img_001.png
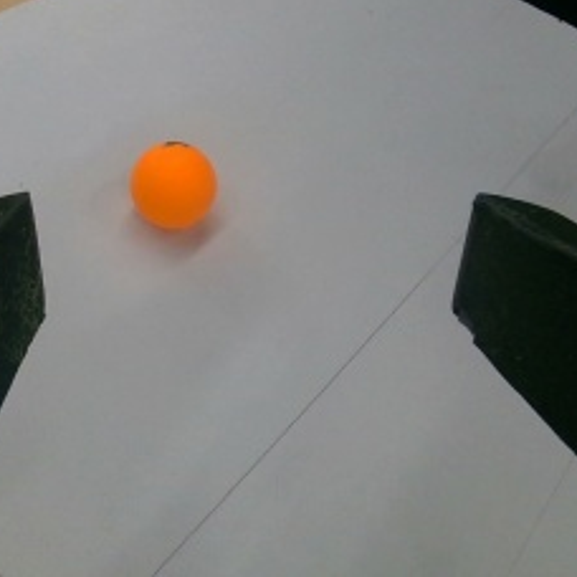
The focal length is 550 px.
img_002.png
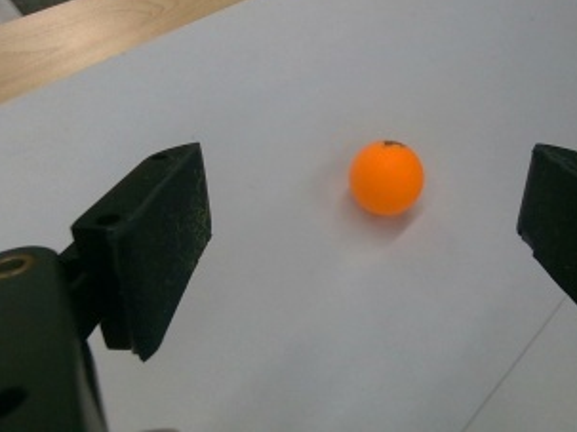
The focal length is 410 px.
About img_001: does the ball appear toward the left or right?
left
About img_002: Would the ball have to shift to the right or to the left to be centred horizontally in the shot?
left
